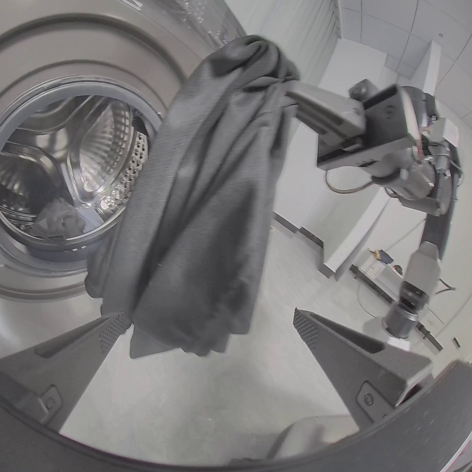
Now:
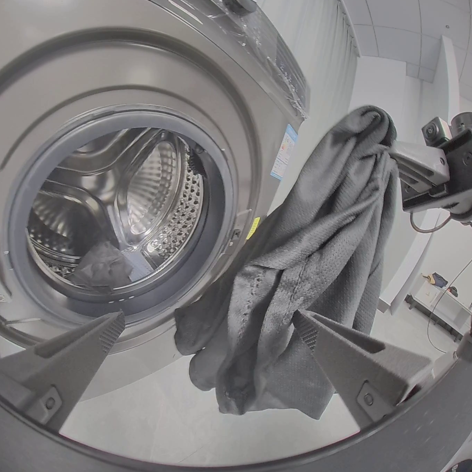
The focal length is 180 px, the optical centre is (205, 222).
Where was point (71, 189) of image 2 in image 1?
[27, 148]
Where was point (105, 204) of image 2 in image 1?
[59, 162]
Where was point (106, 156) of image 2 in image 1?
[60, 115]
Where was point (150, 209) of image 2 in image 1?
[103, 167]
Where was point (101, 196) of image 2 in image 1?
[54, 154]
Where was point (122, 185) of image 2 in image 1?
[75, 143]
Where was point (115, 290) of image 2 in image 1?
[68, 240]
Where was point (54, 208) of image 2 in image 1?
[10, 169]
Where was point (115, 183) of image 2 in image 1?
[68, 142]
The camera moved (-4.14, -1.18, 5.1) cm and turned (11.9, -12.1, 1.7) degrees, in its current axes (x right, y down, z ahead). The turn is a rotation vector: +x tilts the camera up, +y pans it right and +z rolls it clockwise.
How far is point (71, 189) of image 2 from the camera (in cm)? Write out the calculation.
Same point in image 1: (27, 148)
Lens distortion: too large to triangulate
Depth ~ 37.3 cm
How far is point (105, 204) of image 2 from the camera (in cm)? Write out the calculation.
Same point in image 1: (59, 162)
Lens distortion: too large to triangulate
Depth ~ 44.4 cm
